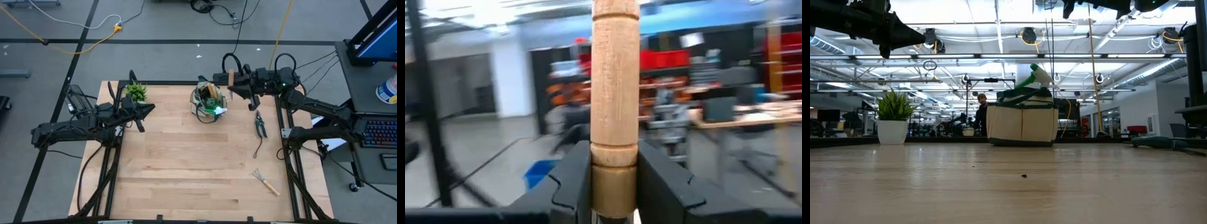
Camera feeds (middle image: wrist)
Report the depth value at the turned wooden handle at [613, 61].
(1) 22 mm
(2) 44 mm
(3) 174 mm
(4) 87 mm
4
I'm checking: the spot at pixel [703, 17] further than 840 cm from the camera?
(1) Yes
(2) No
2
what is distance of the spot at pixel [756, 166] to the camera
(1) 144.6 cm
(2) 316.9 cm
2
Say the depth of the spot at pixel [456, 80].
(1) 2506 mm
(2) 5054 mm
2
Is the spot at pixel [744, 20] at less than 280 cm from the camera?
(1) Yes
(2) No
2
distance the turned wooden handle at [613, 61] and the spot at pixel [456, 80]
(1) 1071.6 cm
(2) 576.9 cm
2
